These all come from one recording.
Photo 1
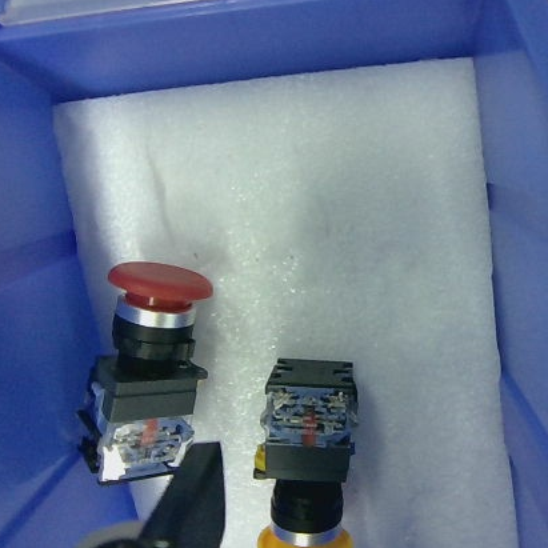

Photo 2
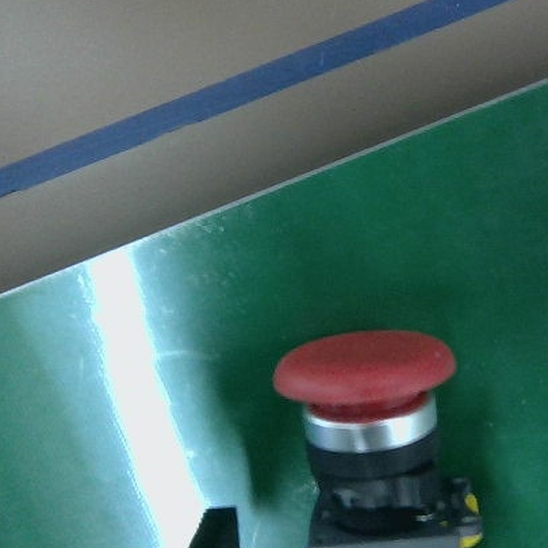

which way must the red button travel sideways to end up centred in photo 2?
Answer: left
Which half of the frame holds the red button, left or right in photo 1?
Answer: left
